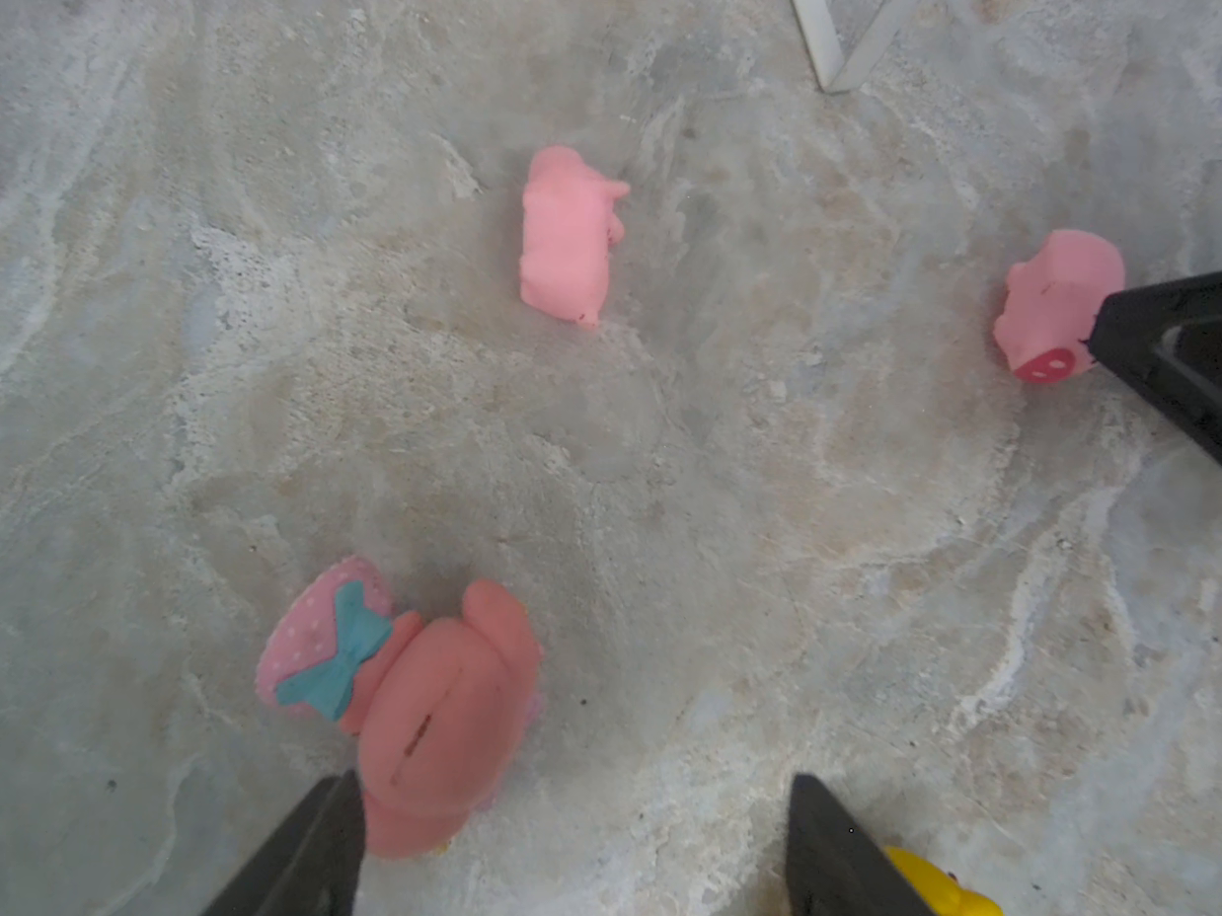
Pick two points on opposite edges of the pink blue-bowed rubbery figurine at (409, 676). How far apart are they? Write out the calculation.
Actual size ≈ 5.9 cm
Opposite edges: (332, 567), (492, 793)
Size in the image = √((492 - 332)² + (793 - 567)²) = 277 px
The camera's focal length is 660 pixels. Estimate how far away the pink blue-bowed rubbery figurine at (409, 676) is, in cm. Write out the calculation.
Depth = focal length × actual size / size in the image = 660 × 5.9 / 277 = 14.1 cm
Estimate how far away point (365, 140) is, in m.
0.215
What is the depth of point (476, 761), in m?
0.143
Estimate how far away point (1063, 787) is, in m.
0.186
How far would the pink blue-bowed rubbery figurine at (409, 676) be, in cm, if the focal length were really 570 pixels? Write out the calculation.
Depth = focal length × actual size / size in the image = 570 × 5.9 / 277 = 12.1 cm
